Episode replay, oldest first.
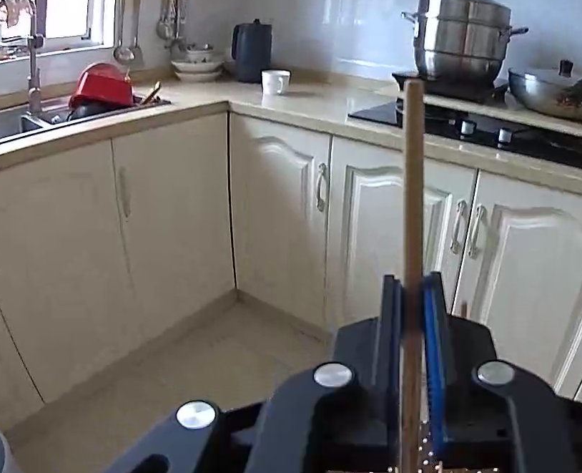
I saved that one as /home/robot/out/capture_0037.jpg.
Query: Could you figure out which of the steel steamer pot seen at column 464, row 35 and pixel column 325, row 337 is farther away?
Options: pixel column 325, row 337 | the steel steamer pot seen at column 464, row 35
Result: pixel column 325, row 337
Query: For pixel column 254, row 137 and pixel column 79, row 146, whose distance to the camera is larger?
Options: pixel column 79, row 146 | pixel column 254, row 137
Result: pixel column 254, row 137
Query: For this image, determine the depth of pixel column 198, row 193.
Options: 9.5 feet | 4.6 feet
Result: 4.6 feet
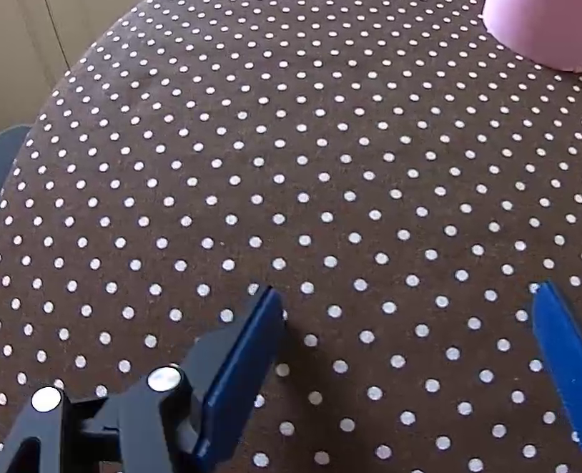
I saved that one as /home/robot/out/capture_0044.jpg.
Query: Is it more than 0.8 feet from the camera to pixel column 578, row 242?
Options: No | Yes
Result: No
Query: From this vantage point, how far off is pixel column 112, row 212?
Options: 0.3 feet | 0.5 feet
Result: 0.5 feet
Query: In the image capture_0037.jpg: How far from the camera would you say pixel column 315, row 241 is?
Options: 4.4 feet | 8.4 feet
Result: 4.4 feet
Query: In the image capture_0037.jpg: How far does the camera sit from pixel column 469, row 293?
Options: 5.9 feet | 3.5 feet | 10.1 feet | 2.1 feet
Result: 3.5 feet
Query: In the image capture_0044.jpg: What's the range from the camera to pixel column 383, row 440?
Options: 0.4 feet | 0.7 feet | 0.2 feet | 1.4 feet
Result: 0.4 feet
